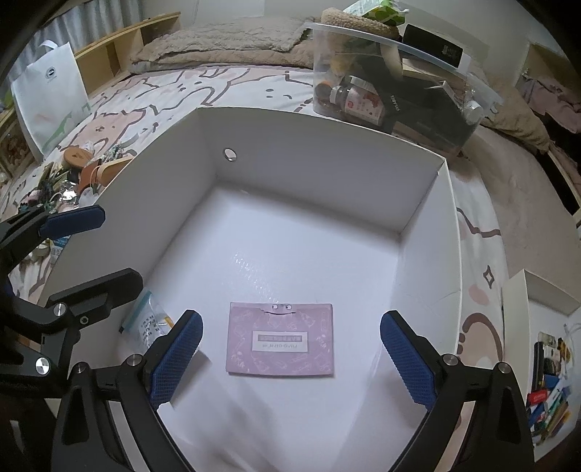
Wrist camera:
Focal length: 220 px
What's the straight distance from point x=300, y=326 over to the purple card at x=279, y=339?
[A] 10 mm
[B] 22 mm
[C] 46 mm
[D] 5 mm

B

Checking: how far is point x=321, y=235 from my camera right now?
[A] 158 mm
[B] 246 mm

B

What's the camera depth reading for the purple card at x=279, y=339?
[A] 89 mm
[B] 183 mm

B

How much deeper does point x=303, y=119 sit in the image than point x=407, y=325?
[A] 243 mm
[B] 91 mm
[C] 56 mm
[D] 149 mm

B

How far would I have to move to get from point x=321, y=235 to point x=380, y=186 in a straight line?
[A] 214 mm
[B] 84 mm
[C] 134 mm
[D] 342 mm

B

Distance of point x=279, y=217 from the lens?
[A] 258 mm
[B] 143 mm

A

